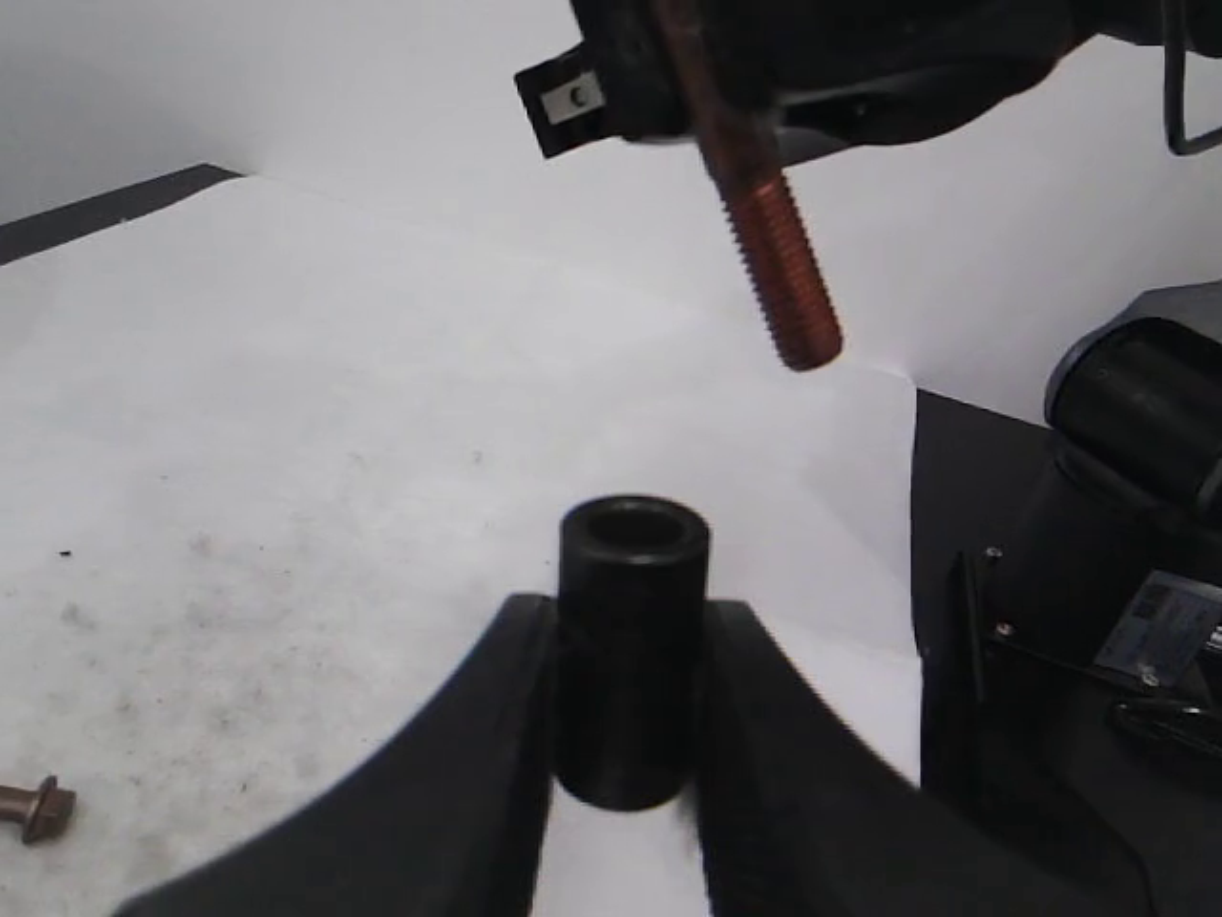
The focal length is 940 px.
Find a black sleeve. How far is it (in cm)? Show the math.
Location: (632, 631)
Edge pixels: (623, 811), (636, 496)
Span in the image = sqrt((636 - 623)^2 + (811 - 496)^2) = 315 px
Real span ≈ 3.7 cm
Distance from the camera = focal length * real span / span in the image = 940 * 3.7 / 315 = 11.0 cm
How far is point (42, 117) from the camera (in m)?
0.865
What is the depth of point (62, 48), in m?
0.828
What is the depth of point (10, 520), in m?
0.416
